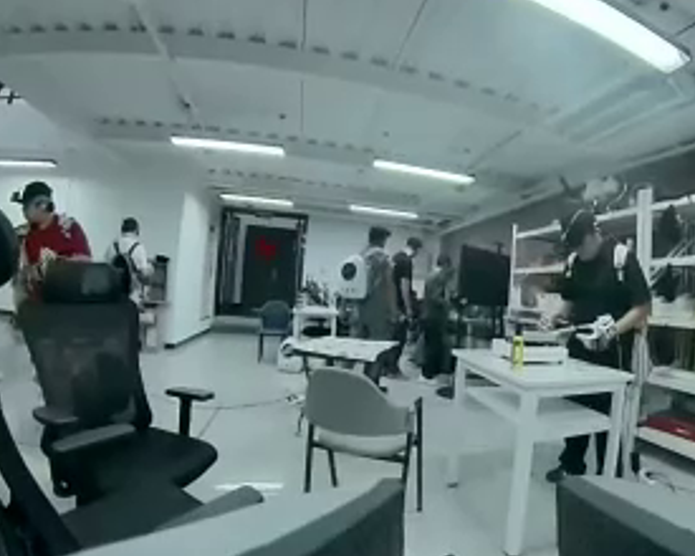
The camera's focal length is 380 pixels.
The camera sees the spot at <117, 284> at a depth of 1638 mm.
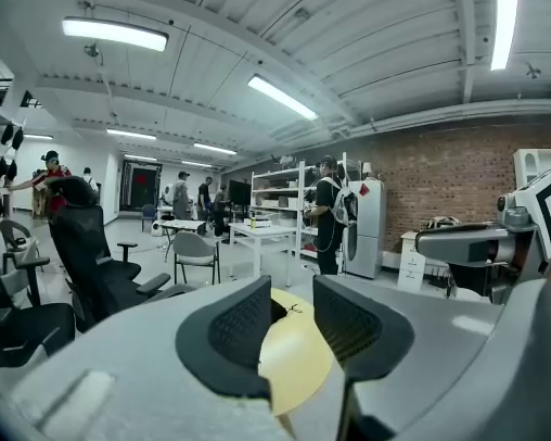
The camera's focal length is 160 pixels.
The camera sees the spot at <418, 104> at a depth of 1673 mm.
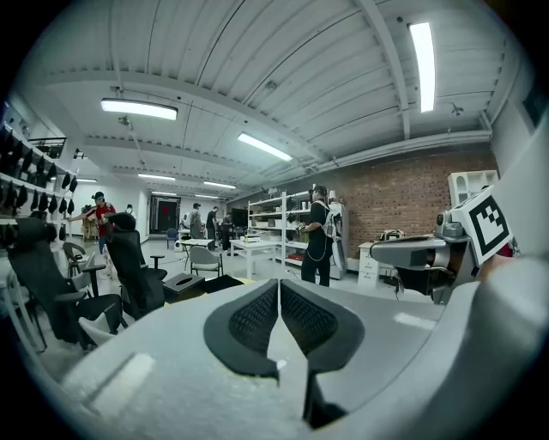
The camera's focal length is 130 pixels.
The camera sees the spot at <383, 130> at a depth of 1726 mm.
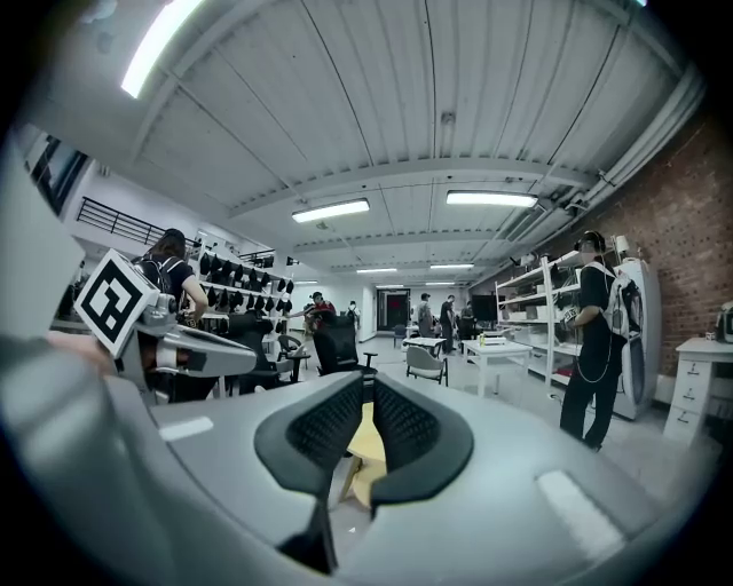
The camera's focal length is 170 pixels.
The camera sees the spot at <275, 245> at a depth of 3693 mm.
